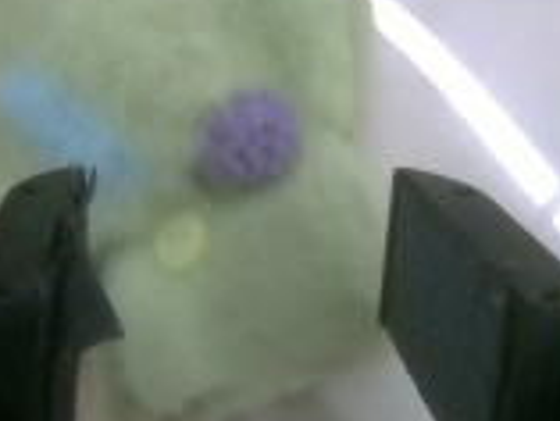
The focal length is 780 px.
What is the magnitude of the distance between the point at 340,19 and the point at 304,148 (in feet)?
0.09

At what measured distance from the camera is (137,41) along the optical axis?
0.384 feet

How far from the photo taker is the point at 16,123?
122 millimetres

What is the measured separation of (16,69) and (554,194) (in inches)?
4.18

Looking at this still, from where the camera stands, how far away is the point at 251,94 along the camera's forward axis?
12.2cm

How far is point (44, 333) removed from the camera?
6.9 centimetres

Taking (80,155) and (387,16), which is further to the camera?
(387,16)

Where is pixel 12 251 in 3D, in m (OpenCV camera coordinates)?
(-0.027, 0.004, 0.075)

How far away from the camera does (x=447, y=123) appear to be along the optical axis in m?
0.17

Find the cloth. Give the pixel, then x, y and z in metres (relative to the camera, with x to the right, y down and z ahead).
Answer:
[162, 16], at (-0.018, -0.030, 0.118)

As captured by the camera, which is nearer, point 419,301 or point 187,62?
point 419,301

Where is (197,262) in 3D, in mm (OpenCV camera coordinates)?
(-14, 9, 129)

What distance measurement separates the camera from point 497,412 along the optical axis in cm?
7.5

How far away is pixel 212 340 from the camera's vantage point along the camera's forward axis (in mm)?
127

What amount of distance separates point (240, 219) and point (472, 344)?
56mm

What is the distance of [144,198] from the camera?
12.6cm
